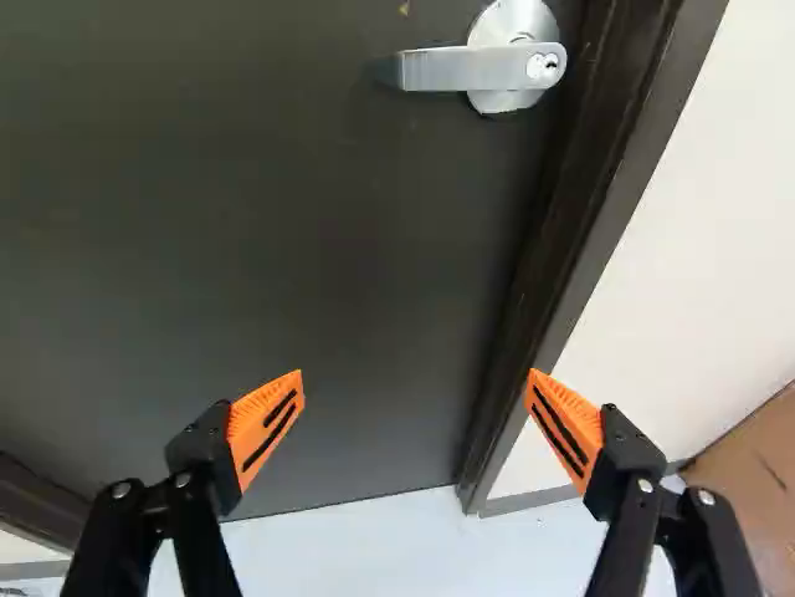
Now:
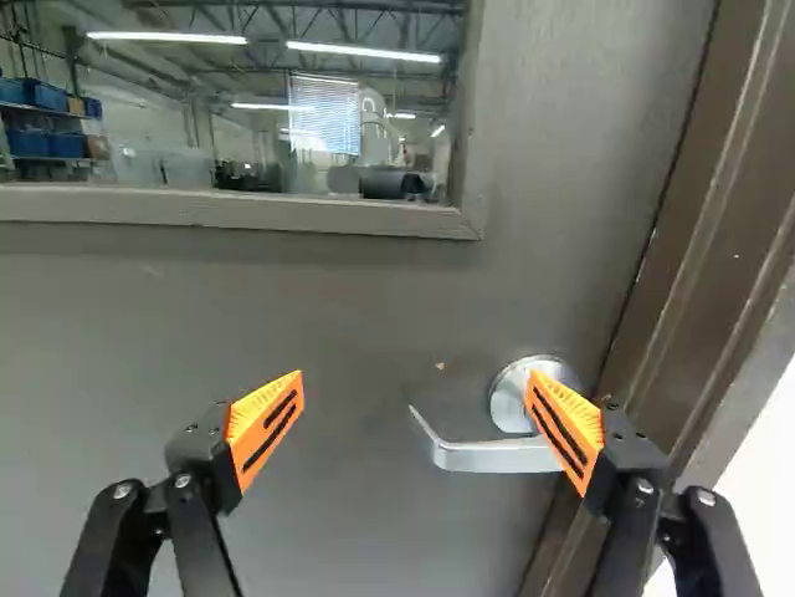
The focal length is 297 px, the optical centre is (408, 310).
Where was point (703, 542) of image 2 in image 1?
on the gripper
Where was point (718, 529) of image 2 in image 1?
on the gripper
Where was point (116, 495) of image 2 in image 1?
on the gripper
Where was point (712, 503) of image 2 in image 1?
on the gripper
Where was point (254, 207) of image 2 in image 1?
out of view
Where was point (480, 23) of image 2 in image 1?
out of view
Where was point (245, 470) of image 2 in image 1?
on the gripper
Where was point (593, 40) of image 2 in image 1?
out of view
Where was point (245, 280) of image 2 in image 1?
out of view
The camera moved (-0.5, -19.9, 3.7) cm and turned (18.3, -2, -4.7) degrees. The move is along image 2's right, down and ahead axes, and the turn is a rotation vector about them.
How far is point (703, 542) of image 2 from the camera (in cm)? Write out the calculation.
Same point in image 1: it moves with the camera, so can't triangulate
Depth ≈ 8.6 cm
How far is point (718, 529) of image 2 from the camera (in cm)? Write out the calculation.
Same point in image 1: it moves with the camera, so can't triangulate
Depth ≈ 8.8 cm
